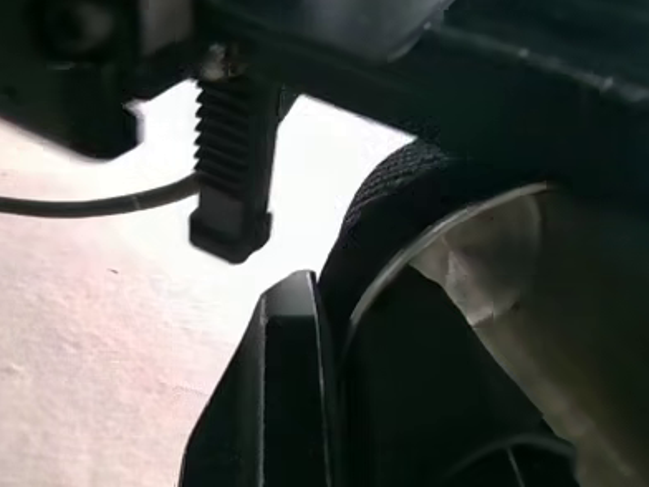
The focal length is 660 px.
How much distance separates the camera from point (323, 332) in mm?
72

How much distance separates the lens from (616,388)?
0.118m

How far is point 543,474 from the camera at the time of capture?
0.062 meters

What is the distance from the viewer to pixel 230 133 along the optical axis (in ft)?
0.295

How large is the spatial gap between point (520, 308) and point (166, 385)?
105 millimetres

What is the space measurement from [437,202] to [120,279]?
6.61 inches

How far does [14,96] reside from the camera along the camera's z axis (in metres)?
0.067

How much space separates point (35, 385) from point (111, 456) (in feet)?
0.109

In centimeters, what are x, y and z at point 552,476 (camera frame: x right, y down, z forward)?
(2.1, 2.1, 6.2)

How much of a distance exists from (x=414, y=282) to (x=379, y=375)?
0.056 feet

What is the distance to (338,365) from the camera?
72mm

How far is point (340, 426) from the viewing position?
64mm

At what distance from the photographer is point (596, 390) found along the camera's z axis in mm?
121

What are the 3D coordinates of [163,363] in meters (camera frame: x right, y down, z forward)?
(-0.049, 0.037, 0.196)

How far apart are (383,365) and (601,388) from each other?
69 millimetres

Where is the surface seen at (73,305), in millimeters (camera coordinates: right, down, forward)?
(-82, 20, 208)

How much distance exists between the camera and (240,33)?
6.4 centimetres
